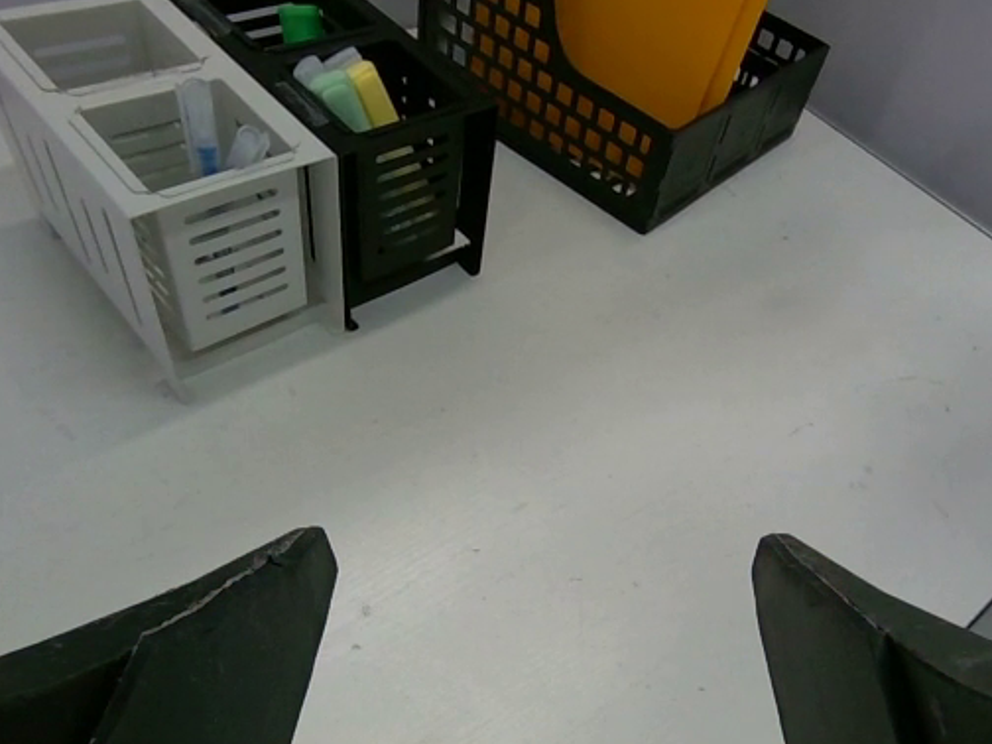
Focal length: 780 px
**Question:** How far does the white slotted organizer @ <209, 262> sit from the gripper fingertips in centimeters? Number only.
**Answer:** 32.8

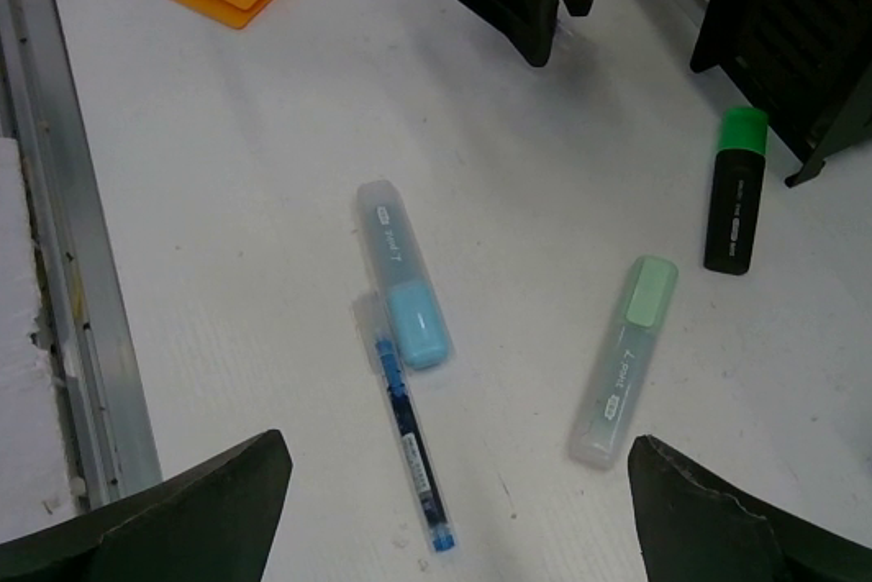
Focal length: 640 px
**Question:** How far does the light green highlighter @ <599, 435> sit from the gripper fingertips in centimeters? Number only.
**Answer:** 17.6

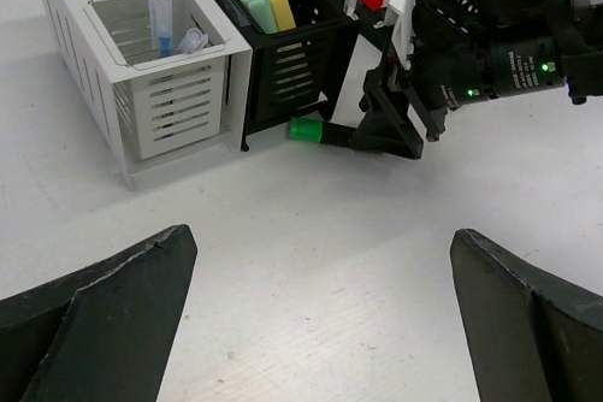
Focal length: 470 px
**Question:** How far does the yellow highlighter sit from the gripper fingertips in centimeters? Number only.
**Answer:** 31.7

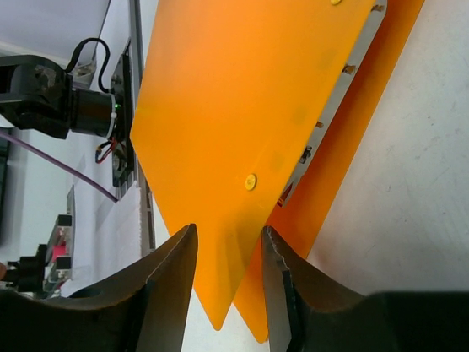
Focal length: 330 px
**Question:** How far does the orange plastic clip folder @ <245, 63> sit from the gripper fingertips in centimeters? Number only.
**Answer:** 9.4

